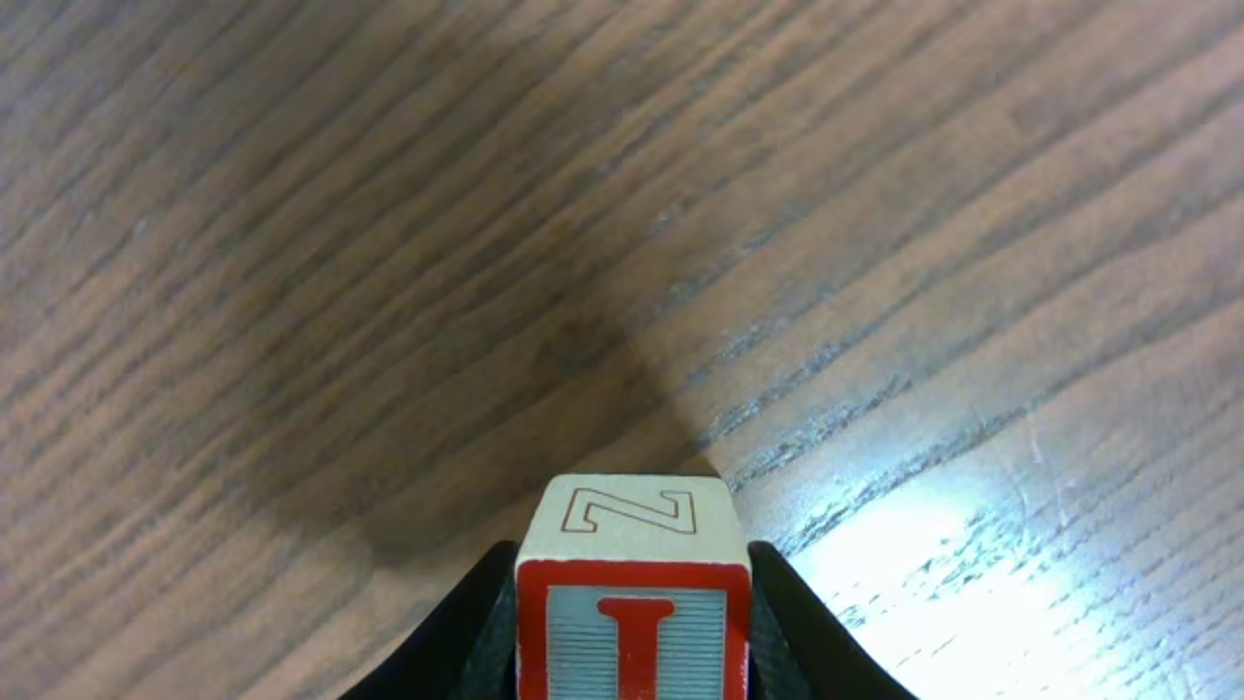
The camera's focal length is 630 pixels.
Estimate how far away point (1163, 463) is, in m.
0.105
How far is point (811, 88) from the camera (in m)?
0.098
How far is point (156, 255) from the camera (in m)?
0.105
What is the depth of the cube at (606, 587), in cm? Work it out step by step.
Real size ≈ 2.9 cm
Edge pixels: (518, 587), (749, 587)
Size in pixels = 749 - 518 = 231 px
Distance from the camera = focal length · real size / size in pixels = 630 · 2.9 / 231 = 7.9 cm
